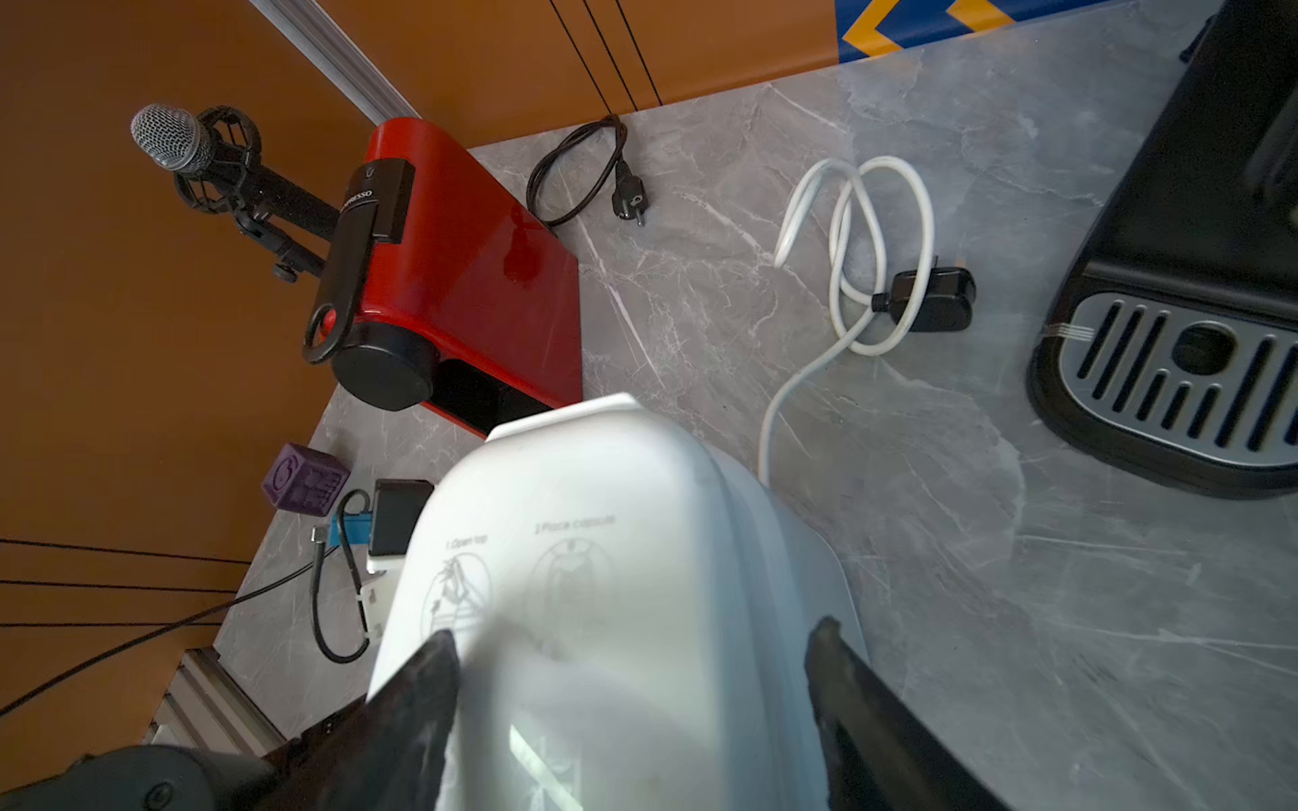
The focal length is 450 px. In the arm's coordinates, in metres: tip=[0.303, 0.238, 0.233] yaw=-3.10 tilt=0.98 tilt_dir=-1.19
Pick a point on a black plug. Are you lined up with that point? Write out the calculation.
Black plug: pixel (629, 187)
Going straight down, the gripper lands at: (637, 655)
Gap right in the image ≈ -0.112 m
Gap up in the image ≈ 0.382 m
Image right, in the arm's axes = (cos(yaw), sin(yaw)) = (cos(-3.10), sin(-3.10)) = (-0.999, -0.042)
Image up, in the arm's axes = (-sin(yaw), cos(yaw)) = (0.042, -0.999)
Move = gap right × image right + gap up × image up = -0.112 × (-0.999, -0.042) + 0.382 × (0.042, -0.999) = (0.128, -0.377) m
New position = tip + move = (0.303, 0.238) + (0.128, -0.377) = (0.431, -0.139) m
Distance to move = √(0.128² + (-0.377)²) = 0.398 m
Lined up (within 0.02 m)? 0.398 ≥ 0.02, so no
